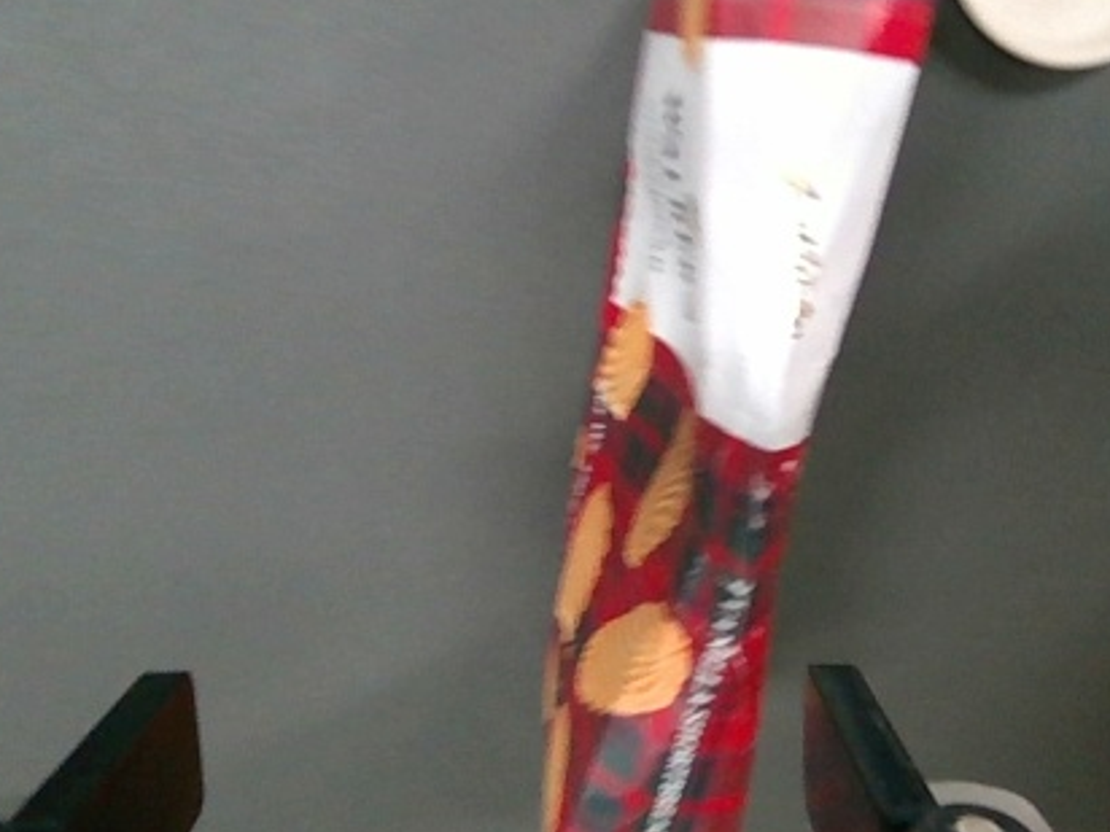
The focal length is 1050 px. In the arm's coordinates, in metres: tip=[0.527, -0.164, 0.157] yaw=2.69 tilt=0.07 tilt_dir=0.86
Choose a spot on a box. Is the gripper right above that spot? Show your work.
Box: at (712, 413)
Going straight down, the gripper lands at: (535, 406)
Gap right in the picture ≈ 0.039 m
Gap up in the picture ≈ 0.029 m
Picture right, in the arm's axes = (cos(yaw), sin(yaw)) = (cos(2.69), sin(2.69)) = (-0.900, 0.436)
Picture up, in the arm's axes = (-sin(yaw), cos(yaw)) = (-0.436, -0.900)
Move = gap right × picture right + gap up × picture up = 0.039 × (-0.900, 0.436) + 0.029 × (-0.436, -0.900) = (-0.048, -0.009) m
New position = tip + move = (0.527, -0.164) + (-0.048, -0.009) = (0.479, -0.173) m
Length of the move = √((-0.048)² + (-0.009)²) = 0.049 m
Lined up (within 0.02 m)? 0.049 ≥ 0.02, so no
